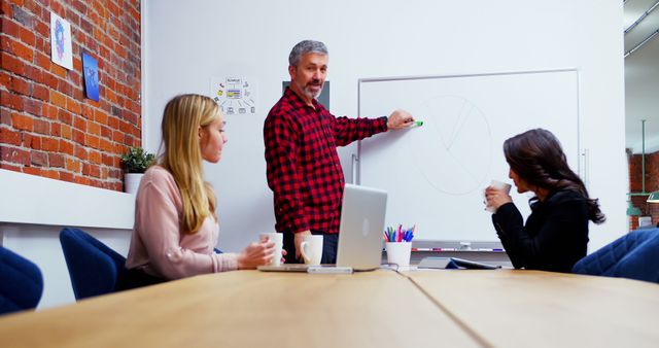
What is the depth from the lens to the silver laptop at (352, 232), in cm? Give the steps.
Edges: (259, 267), (380, 267)
Actual span parallel to the image plane ≈ 35.9 cm
Apparent span = 380 - 259 = 121 px
Focal length ≈ 630 px
Depth = focal length * actual span / apparent span = 630 * 35.9 / 121 = 186.9 cm
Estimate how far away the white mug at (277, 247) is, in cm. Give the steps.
Edges: (272, 232), (272, 265)
Actual span parallel to the image plane ≈ 10.2 cm
Apparent span = 265 - 232 = 33 px
Depth = focal length * actual span / apparent span = 630 * 10.2 / 33 = 194.7 cm
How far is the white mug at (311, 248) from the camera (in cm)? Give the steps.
Edges: (312, 234), (312, 265)
Actual span parallel to the image plane ≈ 10.3 cm
Apparent span = 265 - 234 = 31 px
Depth = focal length * actual span / apparent span = 630 * 10.3 / 31 = 209.3 cm
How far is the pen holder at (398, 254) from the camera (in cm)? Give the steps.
Edges: (385, 248), (411, 248)
Actual span parallel to the image plane ≈ 10.0 cm
Apparent span = 411 - 385 = 26 px
Depth = focal length * actual span / apparent span = 630 * 10.0 / 26 = 242.3 cm
